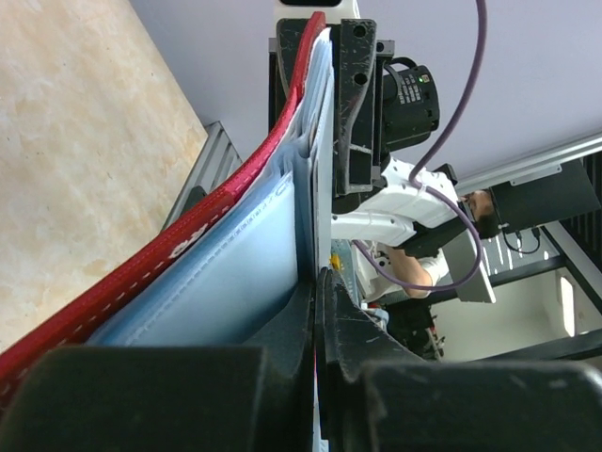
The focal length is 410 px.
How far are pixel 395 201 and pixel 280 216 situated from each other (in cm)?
38.1

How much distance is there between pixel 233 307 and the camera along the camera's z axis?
0.304 feet

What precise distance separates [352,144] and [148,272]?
0.19 m

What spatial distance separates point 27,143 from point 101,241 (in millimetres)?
100

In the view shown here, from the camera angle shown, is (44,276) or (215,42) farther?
(215,42)

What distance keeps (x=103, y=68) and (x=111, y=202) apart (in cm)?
17.3

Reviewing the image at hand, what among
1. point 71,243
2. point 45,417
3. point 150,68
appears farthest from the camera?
point 150,68

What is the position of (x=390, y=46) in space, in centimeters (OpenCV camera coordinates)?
(5.8, -11.5, 25.7)

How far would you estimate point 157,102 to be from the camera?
570 mm

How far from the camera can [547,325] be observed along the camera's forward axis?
4.26 m

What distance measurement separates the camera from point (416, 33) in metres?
0.64

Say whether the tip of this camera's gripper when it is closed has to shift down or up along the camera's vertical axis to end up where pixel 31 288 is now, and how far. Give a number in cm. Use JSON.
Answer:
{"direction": "down", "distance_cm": 2.6}

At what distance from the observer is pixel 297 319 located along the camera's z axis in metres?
0.10

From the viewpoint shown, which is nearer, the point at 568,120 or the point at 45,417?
the point at 45,417

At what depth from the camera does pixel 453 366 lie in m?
0.03

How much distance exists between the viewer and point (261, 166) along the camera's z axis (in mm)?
108

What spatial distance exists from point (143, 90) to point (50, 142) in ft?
0.68

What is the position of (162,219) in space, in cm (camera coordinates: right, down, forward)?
(-16.3, -0.7, 49.0)

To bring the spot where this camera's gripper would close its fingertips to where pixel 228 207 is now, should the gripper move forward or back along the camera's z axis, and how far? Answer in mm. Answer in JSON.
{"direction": "back", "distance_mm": 54}

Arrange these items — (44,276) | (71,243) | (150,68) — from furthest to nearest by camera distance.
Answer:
(150,68) > (71,243) > (44,276)

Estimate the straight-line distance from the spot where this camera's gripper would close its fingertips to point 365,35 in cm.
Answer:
15.6

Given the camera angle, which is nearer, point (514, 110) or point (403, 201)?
point (403, 201)

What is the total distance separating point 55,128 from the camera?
1.231 feet

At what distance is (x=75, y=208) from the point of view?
367mm

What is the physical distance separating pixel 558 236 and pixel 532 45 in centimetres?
442.6

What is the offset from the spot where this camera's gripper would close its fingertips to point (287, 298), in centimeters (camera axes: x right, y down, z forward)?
(-1.2, 0.1, -3.4)

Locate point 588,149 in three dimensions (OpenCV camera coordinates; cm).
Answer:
(55.7, -14.9, 75.2)
